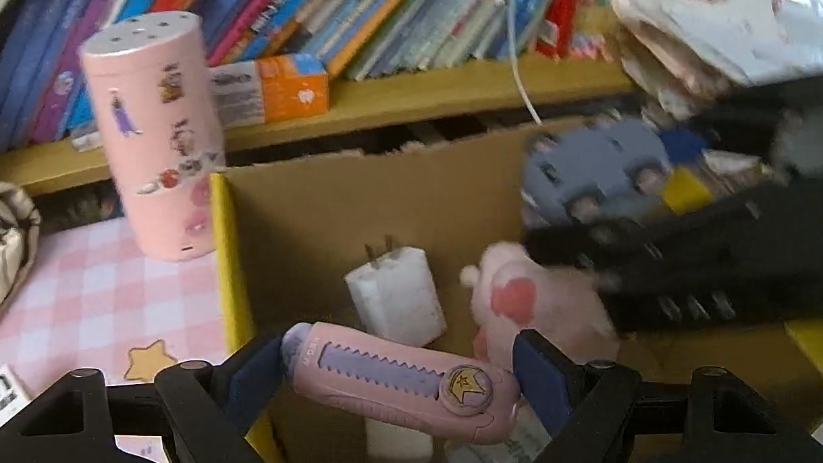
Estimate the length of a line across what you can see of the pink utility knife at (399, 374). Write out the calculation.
Real size: about 2.3 cm
Opposite edges: (387, 424), (407, 345)
Size in pixels = sqrt((407 - 387)^2 + (424 - 345)^2) = 81 px
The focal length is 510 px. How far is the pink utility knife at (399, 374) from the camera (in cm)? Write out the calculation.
Distance from the camera = focal length * real size / size in pixels = 510 * 2.3 / 81 = 14.5 cm
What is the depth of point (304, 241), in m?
0.268
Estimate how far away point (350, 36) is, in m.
0.449
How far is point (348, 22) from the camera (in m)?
0.446
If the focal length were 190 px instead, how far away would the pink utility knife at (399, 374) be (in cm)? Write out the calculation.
Distance from the camera = focal length * real size / size in pixels = 190 * 2.3 / 81 = 5.4 cm
